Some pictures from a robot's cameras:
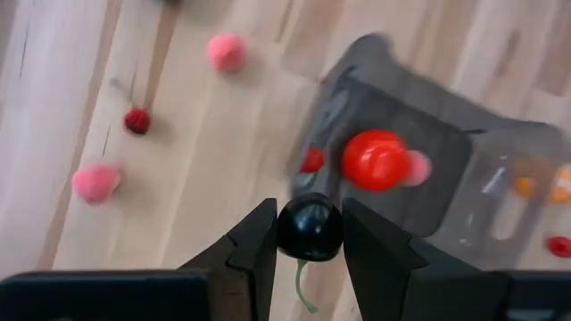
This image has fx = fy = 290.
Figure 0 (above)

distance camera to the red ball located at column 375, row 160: 24.1 cm
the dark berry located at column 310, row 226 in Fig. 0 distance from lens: 10.0 cm
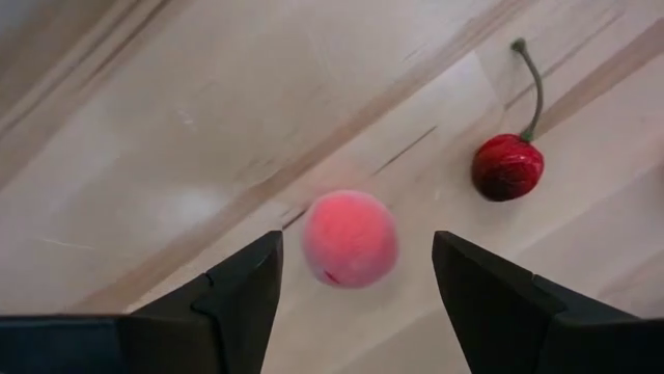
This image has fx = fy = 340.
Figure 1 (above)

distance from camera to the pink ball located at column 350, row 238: 10.3 cm
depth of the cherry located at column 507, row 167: 11.3 cm
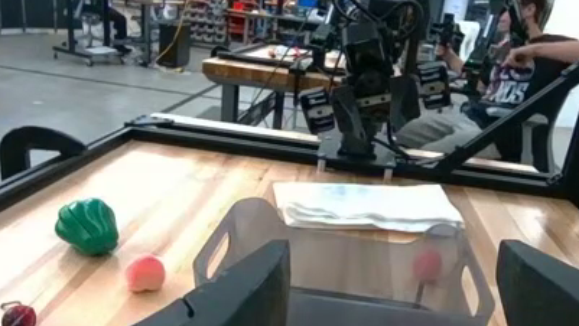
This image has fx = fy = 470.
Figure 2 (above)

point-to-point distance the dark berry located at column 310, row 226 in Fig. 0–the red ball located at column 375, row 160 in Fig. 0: 15.7 cm
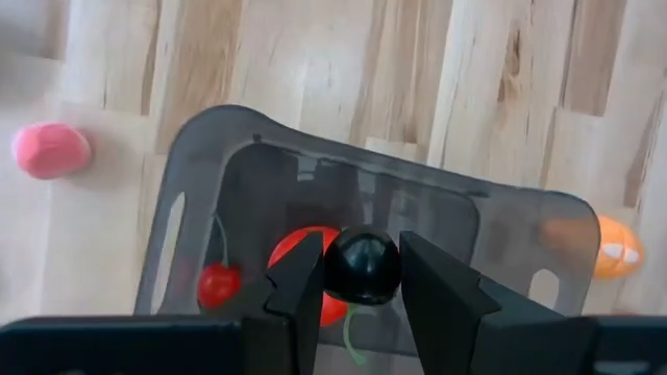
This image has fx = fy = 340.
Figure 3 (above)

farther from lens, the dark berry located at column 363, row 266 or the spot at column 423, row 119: The spot at column 423, row 119
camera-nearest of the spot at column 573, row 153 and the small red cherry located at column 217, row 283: The small red cherry located at column 217, row 283
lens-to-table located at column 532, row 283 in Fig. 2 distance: 8.3 cm
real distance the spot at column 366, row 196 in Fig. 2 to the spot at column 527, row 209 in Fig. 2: 26.5 cm
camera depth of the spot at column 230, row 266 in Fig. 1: 7.7 cm
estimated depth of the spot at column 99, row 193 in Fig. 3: 19.9 cm
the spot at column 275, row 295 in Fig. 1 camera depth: 9.6 cm
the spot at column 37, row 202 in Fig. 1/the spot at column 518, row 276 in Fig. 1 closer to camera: The spot at column 518, row 276 in Fig. 1
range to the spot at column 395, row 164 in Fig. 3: 22.8 cm
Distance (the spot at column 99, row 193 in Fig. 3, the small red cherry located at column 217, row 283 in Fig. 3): 9.0 cm
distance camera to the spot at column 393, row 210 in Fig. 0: 29.7 cm
